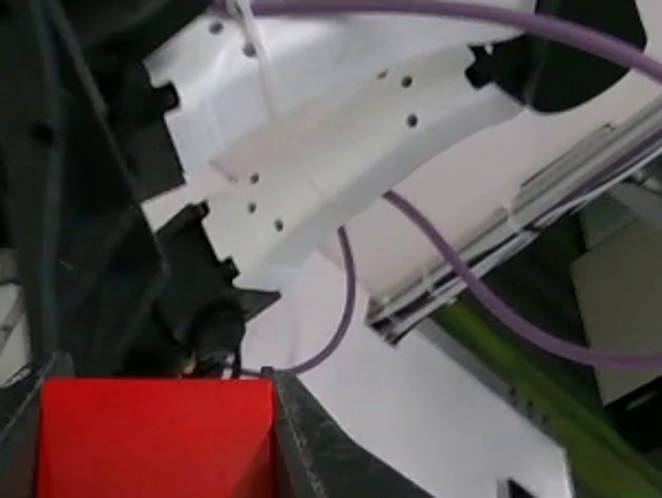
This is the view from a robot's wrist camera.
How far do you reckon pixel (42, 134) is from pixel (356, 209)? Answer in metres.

about 0.310 metres

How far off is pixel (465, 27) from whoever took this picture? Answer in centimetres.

about 40.4 centimetres

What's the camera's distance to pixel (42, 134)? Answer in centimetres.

about 21.8 centimetres

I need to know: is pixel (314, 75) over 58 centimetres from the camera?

no

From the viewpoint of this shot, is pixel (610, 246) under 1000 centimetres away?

yes

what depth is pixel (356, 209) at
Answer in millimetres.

about 514 millimetres

